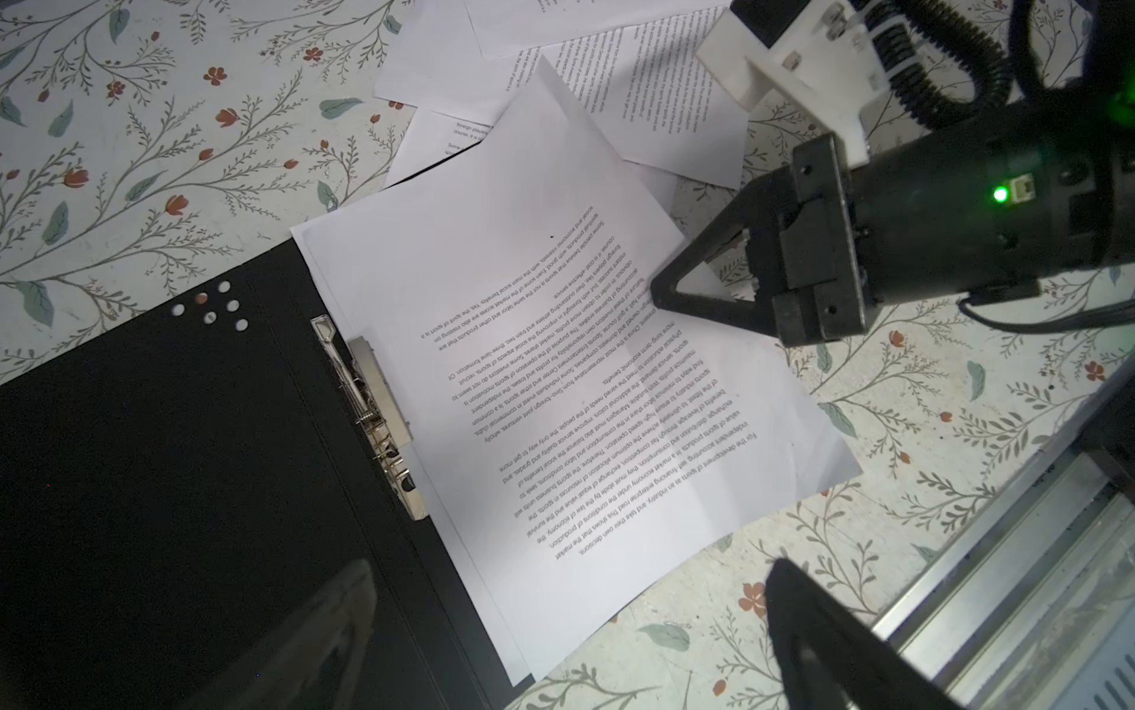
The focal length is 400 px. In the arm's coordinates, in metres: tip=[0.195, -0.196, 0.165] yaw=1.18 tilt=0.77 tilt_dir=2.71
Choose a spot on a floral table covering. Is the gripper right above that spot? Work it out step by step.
Floral table covering: pixel (195, 124)
Spot straight below the gripper: (554, 526)
Error right in the image ≈ -0.271 m
Error up in the image ≈ 0.267 m
Image right, in the arm's axes = (cos(yaw), sin(yaw)) = (cos(1.18), sin(1.18)) = (0.381, 0.925)
Image up, in the arm's axes = (-sin(yaw), cos(yaw)) = (-0.925, 0.381)
Move = error right · image right + error up · image up = -0.271 · (0.381, 0.925) + 0.267 · (-0.925, 0.381) = (-0.350, -0.149) m
New position = tip + move = (0.195, -0.196) + (-0.350, -0.149) = (-0.155, -0.345) m
Length of the move = √((-0.350)² + (-0.149)²) = 0.380 m
Lined up (within 0.02 m)? 0.380 ≥ 0.02, so no
